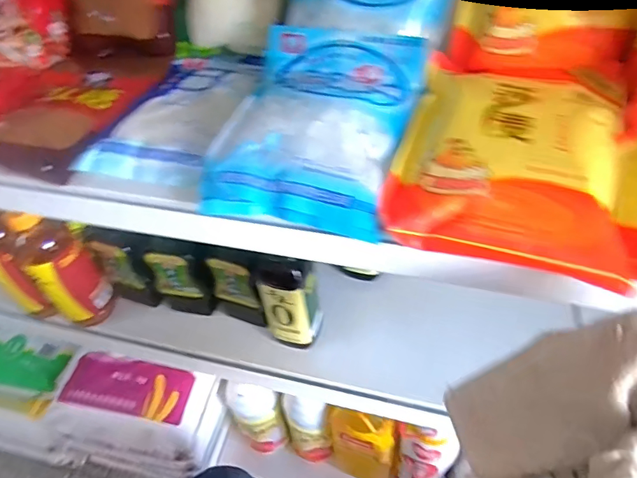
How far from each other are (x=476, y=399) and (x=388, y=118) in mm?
245

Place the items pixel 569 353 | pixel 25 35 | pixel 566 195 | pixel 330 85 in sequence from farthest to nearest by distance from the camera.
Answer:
1. pixel 25 35
2. pixel 330 85
3. pixel 566 195
4. pixel 569 353

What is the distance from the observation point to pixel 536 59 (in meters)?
0.474

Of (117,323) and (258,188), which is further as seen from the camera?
(117,323)

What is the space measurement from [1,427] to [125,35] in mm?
837

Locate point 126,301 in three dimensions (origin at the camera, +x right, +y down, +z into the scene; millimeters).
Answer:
(-285, 93, 690)

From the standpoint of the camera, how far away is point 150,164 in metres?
0.429

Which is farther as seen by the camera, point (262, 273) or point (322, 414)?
point (322, 414)

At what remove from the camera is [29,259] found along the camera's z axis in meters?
0.630

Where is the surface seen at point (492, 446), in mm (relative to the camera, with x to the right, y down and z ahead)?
(112, 134, 299)

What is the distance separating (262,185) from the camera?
37.1 cm

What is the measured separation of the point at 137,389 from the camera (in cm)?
72.5

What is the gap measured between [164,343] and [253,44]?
42.9 cm

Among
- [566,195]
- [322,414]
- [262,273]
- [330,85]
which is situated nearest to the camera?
[566,195]

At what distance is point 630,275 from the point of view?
0.315 m

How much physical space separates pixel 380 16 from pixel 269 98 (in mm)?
136

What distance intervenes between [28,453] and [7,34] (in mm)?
775

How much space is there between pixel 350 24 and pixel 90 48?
0.341 m

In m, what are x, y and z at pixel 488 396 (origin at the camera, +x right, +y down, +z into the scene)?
(0.115, 0.106, 0.312)

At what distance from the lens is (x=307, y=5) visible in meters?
0.462

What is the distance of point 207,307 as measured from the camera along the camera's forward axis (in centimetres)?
67.2

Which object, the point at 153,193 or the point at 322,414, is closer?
the point at 153,193

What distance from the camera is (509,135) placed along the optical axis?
15.07 inches
